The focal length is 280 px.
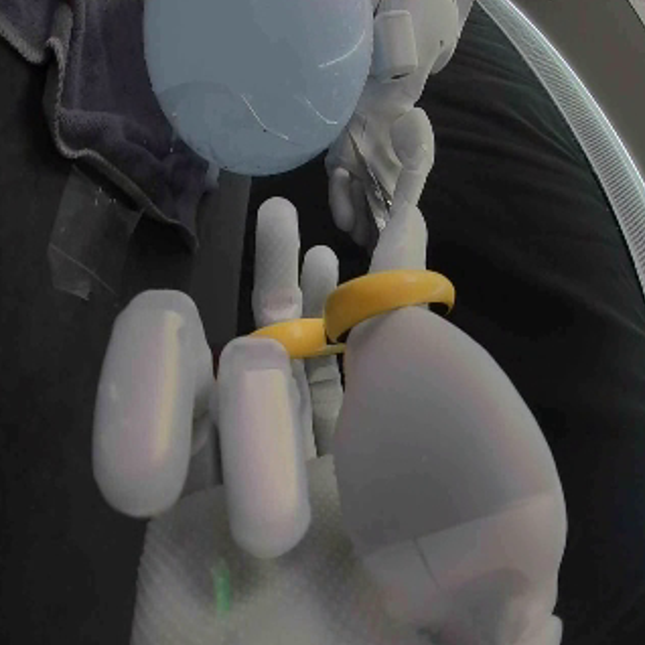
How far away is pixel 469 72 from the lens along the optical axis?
1.074 metres

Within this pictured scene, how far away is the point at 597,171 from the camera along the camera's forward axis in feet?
2.761

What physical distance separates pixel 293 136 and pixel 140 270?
140 millimetres

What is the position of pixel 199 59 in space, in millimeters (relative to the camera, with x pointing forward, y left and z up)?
(131, 80, 126)

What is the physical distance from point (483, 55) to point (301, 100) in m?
1.789

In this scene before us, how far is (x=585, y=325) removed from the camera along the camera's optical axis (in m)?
0.684

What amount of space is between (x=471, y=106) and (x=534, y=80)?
0.726m

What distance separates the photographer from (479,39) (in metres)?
1.205

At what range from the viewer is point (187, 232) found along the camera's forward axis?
0.235 metres

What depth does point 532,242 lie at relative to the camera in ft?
2.584

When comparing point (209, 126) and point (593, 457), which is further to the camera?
point (593, 457)

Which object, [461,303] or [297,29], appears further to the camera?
[461,303]

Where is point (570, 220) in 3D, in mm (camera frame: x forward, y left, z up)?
(800, -1024, 358)

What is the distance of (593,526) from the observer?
0.504 metres

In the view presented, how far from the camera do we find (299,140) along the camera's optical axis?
0.610ft

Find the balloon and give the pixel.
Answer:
[262,21]

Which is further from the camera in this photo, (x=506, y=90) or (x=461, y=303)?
(x=506, y=90)

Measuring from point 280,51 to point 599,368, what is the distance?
3.770 feet
